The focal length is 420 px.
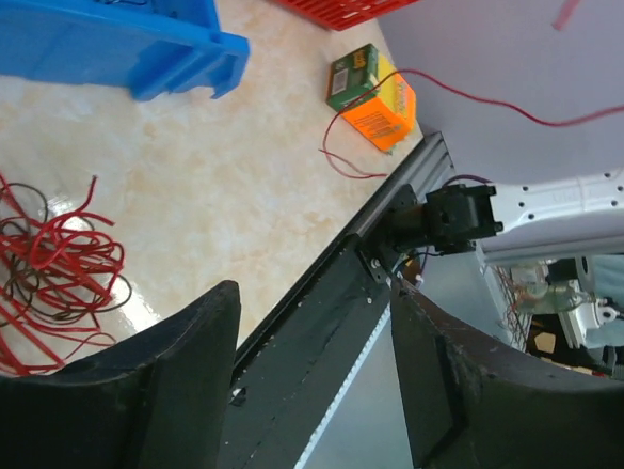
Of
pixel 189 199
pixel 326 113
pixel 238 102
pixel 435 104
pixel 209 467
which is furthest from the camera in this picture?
pixel 435 104

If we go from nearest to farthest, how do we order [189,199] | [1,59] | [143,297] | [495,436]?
[495,436], [1,59], [143,297], [189,199]

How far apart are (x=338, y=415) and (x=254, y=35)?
0.445 metres

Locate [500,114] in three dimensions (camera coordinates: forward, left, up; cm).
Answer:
(75.8, -34.5, 21.8)

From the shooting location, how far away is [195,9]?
1.211 ft

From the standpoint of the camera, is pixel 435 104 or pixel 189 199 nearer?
pixel 189 199

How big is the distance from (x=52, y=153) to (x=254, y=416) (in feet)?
0.922

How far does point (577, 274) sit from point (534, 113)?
1.504ft

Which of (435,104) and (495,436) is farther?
(435,104)

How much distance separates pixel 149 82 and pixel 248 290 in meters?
0.206

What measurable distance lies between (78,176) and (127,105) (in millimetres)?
77

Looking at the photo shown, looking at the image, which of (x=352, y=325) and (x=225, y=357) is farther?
(x=352, y=325)

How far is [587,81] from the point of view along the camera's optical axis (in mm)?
664

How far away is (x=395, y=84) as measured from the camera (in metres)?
0.572

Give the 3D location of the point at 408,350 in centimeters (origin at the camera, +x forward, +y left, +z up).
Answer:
(11.7, -2.7, -3.3)

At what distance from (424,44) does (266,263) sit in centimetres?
54.9

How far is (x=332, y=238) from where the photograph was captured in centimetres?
52.8

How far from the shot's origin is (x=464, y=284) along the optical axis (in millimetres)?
806

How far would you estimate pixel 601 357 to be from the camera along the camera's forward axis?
65.28 inches

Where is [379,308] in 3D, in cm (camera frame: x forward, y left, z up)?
(57.1, -9.2, -10.1)

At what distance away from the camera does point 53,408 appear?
0.154 feet

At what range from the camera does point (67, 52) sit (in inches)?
10.34

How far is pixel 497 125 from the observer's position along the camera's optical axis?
2.536 feet
